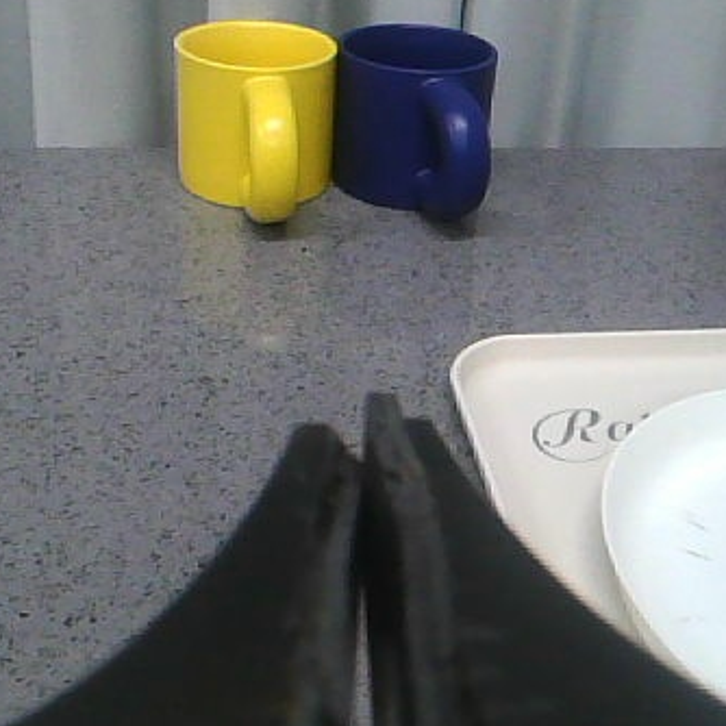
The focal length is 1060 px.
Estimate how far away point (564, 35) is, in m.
0.65
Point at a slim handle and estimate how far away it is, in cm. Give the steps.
Position in the image: (455, 183)
Endpoints: (452, 219), (458, 86)
Size in the image = √((458 - 452)² + (219 - 86)²) = 133 px
Actual size ≈ 7.0 cm
Depth = focal length · actual size / size in the image = 1060 · 7.0 / 133 = 55.8 cm
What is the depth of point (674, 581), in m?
0.34
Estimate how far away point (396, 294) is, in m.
0.51
